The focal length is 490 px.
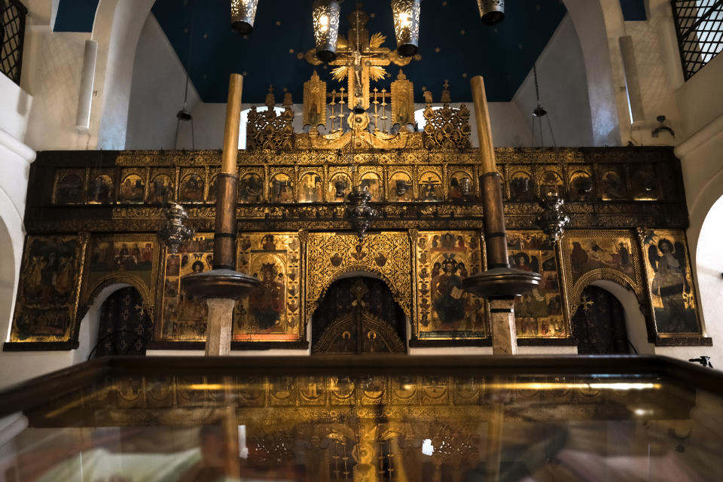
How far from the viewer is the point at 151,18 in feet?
35.1

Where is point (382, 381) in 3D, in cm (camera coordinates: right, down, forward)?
(10, 63, 219)

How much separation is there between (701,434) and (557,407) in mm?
432

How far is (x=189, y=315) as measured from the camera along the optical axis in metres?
8.29

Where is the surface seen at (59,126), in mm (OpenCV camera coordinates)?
(-5511, -2099, 8969)

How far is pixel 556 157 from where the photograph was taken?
9.11 m

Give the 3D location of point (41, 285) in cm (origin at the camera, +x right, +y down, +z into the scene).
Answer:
(-543, 76, 834)

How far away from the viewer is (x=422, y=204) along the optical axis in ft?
29.0

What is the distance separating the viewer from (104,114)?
9.20 meters

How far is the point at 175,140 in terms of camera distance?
12984 millimetres

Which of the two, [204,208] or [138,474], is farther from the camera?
[204,208]

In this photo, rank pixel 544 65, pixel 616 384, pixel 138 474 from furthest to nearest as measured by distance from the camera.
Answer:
pixel 544 65
pixel 616 384
pixel 138 474

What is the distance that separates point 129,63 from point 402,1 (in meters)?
7.21

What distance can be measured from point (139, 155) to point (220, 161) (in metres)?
1.53

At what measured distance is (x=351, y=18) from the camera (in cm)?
955

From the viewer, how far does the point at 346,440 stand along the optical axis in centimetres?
143

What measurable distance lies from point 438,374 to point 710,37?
9.40m

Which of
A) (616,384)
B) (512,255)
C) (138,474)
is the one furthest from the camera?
(512,255)

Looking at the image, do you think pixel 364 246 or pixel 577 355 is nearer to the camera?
pixel 577 355

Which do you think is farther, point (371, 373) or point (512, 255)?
point (512, 255)

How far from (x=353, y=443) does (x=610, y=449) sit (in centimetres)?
69

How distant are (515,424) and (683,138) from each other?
9.35 metres

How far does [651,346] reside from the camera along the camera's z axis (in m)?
8.33
